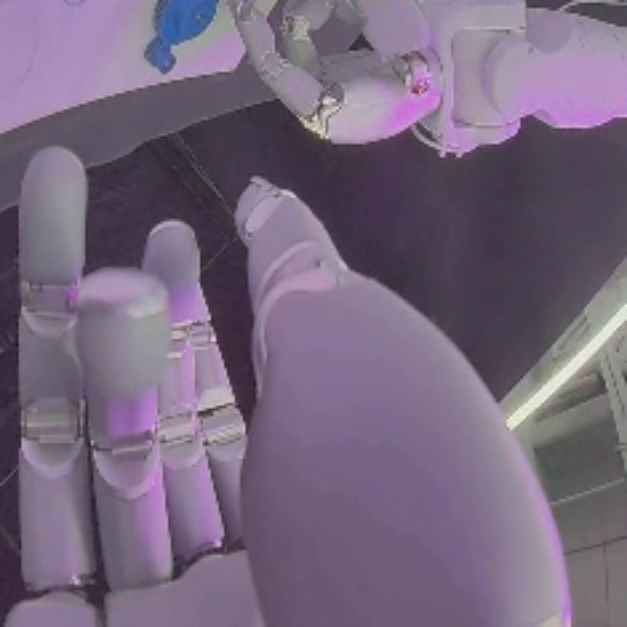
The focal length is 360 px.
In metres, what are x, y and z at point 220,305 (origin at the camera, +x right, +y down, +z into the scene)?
(-0.242, -0.017, 0.914)

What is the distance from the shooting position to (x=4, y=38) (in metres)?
0.13

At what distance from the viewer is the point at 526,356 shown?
3.476ft

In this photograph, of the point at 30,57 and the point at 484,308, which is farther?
the point at 484,308

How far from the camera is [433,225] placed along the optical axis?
3.082ft

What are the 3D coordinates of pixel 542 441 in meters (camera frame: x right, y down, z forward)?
(1.853, 0.801, 2.493)

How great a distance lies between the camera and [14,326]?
59.7 cm

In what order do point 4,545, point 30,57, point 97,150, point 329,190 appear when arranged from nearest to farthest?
point 30,57
point 97,150
point 4,545
point 329,190

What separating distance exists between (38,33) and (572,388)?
10.728ft

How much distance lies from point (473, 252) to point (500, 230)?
97 millimetres

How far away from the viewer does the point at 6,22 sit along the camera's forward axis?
12.5 cm

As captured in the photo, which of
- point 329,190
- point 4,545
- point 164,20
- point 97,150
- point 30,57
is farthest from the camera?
point 329,190

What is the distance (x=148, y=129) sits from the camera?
35.6 cm

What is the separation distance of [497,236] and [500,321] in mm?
216

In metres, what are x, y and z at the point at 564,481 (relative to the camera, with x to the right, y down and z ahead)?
(1.927, 0.998, 2.252)

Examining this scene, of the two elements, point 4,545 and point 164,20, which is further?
point 4,545

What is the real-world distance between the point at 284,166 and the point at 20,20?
2.649 feet

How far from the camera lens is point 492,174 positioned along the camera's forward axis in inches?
35.36

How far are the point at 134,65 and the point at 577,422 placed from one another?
125.37 inches

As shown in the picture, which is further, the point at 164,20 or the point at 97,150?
the point at 97,150

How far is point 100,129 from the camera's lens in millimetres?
279

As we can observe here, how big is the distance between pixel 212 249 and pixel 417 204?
22.15 inches

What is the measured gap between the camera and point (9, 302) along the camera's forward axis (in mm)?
604
